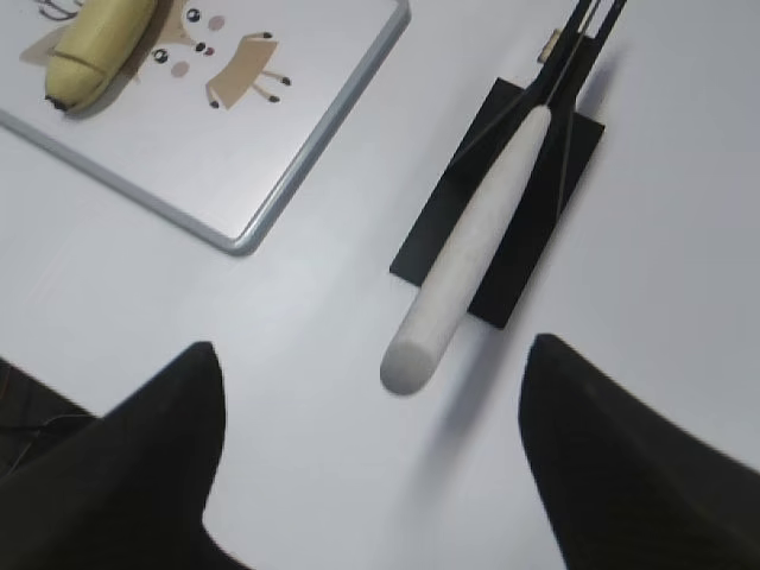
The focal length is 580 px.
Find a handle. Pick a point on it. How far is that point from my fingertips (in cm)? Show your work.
Where the fingertips would meet: at (376, 385), depth: about 12.1 cm
Handle: at (416, 350), depth: about 20.1 cm
Forward = object depth - fingertip depth = 20.1 - 12.1 = 8.0 cm
Right of the fingertips: about 1.3 cm
Down from the fingertips: about 0.5 cm
Distance = sqrt(forward^2 + right^2 + down^2) = sqrt(8.0^2 + 1.3^2 + 0.5^2) = 8.1 cm
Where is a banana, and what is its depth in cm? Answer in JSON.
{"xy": [93, 48], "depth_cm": 36.2}
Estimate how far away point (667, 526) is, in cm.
6.8
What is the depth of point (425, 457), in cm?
33.3
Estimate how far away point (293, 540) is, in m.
0.32
